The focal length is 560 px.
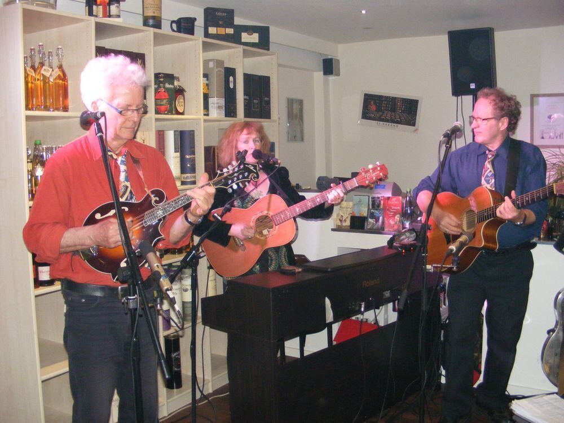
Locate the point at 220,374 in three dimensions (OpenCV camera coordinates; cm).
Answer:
(-39, 103, 353)

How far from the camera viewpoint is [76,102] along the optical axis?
263cm

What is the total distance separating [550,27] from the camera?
513 centimetres

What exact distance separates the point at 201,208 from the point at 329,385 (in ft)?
4.20

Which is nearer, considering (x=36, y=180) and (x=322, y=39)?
(x=36, y=180)

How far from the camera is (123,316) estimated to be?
1.85 metres

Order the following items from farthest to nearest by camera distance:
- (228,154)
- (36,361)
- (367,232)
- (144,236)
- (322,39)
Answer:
(322,39) > (367,232) > (228,154) > (36,361) > (144,236)

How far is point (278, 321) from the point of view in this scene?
7.72ft

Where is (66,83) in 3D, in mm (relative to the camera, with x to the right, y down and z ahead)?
(-1008, -599, 2625)

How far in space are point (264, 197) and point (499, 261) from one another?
1186mm

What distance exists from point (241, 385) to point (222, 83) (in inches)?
69.3

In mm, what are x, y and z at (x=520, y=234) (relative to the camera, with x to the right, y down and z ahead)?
(1103, 105, 2586)

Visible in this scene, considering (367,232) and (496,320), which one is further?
(367,232)

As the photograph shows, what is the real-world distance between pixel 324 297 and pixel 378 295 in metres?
0.41

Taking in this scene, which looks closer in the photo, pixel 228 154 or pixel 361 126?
pixel 228 154

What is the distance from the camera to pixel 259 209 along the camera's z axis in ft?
9.51

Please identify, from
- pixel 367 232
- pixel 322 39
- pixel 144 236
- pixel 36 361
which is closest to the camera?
pixel 144 236

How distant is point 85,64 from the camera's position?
8.59ft

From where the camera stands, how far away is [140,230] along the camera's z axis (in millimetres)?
1932

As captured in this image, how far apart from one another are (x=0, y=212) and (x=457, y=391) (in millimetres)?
2325

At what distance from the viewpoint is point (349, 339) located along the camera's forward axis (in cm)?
282

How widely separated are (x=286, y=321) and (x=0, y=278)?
1310 mm

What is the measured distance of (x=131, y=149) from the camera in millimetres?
1977
